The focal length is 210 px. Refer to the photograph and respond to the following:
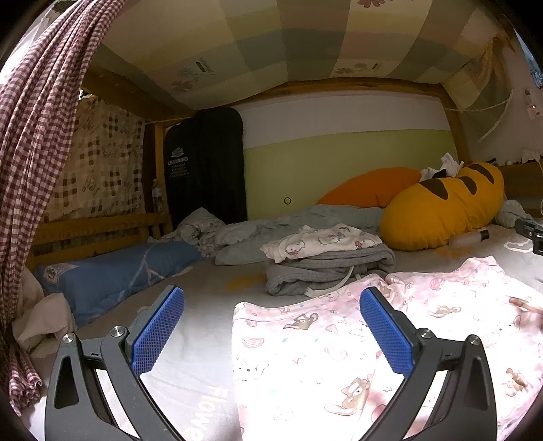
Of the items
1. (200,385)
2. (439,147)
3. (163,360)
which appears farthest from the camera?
(439,147)

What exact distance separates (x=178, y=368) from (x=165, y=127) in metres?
1.370

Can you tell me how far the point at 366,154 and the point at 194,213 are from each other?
1017mm

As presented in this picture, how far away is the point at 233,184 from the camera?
1.096 m

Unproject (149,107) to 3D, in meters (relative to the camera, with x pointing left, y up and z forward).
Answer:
(0.712, 0.700, 0.934)

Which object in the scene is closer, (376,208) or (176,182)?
(376,208)

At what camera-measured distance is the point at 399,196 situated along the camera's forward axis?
21.54 inches

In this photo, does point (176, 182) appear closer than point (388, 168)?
No

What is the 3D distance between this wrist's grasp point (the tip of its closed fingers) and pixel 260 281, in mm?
392

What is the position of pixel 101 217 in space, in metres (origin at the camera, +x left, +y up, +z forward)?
(0.700, 0.037, 0.657)

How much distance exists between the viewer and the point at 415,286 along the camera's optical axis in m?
0.278

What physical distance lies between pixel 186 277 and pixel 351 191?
0.793m

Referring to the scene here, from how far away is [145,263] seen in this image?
0.567m

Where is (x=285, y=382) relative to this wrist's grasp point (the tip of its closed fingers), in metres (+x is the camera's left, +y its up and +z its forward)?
(-0.015, -0.116, 0.029)

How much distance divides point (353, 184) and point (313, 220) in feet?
1.084

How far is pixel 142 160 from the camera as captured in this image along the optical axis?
99.7 cm

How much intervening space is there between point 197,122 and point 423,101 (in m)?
1.474

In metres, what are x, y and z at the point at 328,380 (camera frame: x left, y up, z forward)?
(-0.055, -0.146, 0.152)

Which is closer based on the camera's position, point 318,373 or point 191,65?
point 318,373

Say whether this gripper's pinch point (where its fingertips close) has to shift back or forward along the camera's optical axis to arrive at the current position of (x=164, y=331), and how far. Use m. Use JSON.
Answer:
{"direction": "back", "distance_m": 0.051}

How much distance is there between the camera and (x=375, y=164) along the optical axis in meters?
1.030

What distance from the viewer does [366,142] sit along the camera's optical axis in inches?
40.44

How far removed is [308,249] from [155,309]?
364mm

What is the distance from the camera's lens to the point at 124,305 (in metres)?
0.375

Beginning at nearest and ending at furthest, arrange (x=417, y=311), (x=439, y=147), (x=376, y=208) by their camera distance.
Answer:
1. (x=417, y=311)
2. (x=376, y=208)
3. (x=439, y=147)

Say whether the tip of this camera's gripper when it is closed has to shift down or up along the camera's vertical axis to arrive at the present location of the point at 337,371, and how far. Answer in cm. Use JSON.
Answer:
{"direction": "down", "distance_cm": 10.9}

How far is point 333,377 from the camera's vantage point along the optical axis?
155mm
